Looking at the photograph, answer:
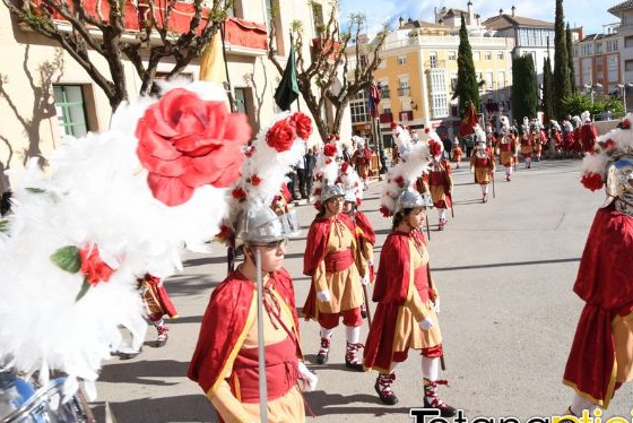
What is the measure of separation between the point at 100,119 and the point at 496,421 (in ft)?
42.8

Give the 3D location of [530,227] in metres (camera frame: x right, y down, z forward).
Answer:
(4.77, 0.37, 11.15)

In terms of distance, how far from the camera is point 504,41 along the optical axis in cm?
6182

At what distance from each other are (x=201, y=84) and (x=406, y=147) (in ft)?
20.1

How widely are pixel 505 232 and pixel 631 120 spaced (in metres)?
7.24

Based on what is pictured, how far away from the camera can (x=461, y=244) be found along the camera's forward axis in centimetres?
1028

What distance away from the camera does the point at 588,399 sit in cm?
352

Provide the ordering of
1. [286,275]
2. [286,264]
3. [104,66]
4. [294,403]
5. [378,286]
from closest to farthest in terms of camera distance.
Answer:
[294,403] < [286,275] < [378,286] < [286,264] < [104,66]

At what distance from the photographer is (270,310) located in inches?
113

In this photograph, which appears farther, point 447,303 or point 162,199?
point 447,303

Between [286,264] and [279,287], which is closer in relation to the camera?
[279,287]

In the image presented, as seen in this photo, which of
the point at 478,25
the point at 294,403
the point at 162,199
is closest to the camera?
the point at 162,199

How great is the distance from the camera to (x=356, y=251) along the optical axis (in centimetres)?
595

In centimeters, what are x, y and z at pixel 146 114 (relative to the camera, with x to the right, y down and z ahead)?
(-47, -27, 141)

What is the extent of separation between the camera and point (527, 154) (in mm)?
24081

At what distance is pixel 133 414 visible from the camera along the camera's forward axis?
4847mm

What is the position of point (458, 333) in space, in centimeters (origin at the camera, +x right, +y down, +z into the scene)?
(168, 143, 593)

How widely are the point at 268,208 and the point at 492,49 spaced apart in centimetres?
6484

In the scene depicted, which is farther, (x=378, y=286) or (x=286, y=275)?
(x=378, y=286)

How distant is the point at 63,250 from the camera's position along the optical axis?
1.36 meters

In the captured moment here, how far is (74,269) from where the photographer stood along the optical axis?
1.37 meters

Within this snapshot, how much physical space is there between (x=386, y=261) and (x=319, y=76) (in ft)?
57.2

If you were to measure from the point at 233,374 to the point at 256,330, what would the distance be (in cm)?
27
